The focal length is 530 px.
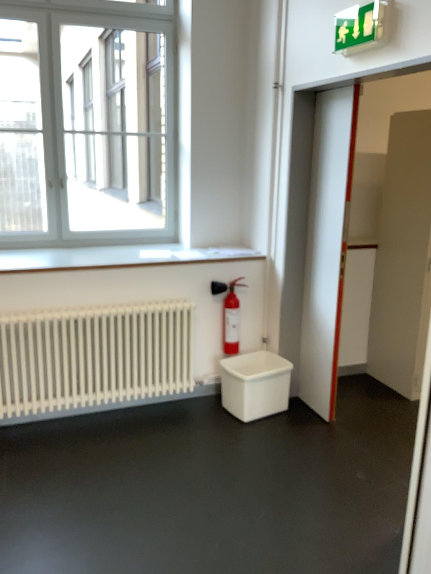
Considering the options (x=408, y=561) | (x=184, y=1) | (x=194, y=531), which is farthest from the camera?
(x=184, y=1)

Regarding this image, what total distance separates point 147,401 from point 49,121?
1.98 m

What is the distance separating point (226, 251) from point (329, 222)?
83 centimetres

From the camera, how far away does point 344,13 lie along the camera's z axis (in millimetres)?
2630

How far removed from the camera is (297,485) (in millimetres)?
2688

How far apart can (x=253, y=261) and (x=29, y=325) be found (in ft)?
4.83

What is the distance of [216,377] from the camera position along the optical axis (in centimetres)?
356

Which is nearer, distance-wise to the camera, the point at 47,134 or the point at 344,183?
the point at 344,183

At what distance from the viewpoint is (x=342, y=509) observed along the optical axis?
8.22 feet

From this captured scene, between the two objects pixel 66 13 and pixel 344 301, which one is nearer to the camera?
pixel 66 13

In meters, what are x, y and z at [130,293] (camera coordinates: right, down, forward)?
(-0.54, 0.04, 3.35)

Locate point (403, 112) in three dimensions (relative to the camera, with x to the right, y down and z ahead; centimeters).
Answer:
(135, -126, 383)

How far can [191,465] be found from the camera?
2849 mm

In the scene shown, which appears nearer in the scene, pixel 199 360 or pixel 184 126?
pixel 199 360

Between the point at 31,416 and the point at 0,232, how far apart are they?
1.33m

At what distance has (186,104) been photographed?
370 centimetres

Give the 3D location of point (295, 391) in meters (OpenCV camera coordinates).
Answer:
(0.55, 0.72, 3.67)

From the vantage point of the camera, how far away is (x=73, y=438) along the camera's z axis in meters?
3.10

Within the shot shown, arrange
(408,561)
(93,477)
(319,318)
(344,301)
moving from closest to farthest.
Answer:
(408,561), (93,477), (319,318), (344,301)

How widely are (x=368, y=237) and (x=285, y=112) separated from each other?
137 cm

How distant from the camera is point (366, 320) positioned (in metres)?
4.03

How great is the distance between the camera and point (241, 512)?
2.48m

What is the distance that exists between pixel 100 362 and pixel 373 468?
1647mm
